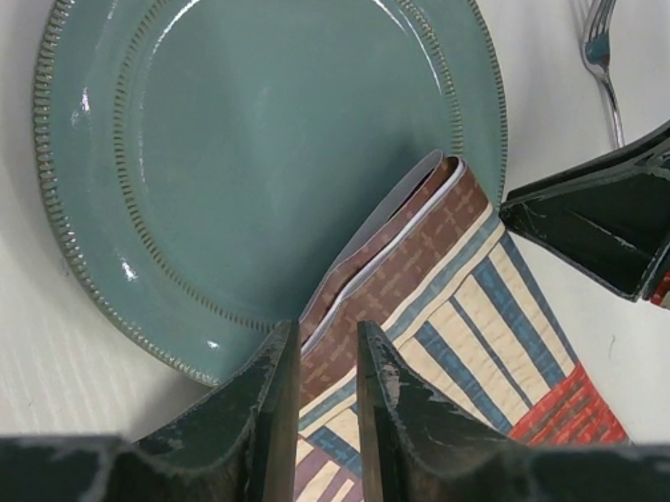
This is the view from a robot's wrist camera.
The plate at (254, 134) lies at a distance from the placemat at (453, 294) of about 119 mm.
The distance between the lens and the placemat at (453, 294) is 276 mm.
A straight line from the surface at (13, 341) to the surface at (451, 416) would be 187 mm long.
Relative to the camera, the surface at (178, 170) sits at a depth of 229 mm.
